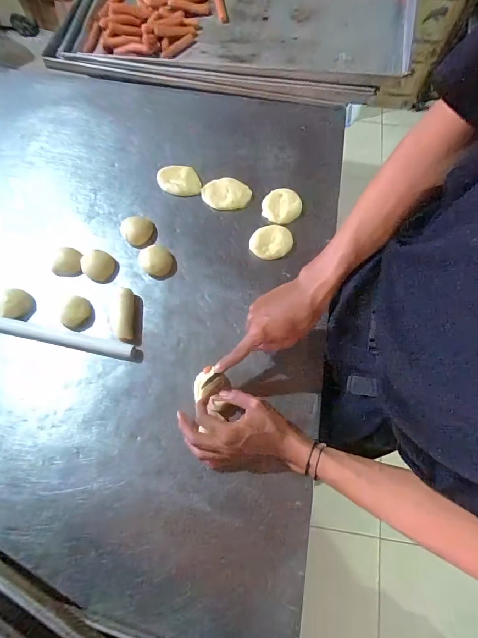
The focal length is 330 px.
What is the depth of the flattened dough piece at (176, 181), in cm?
64.5
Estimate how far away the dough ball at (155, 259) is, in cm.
58.1
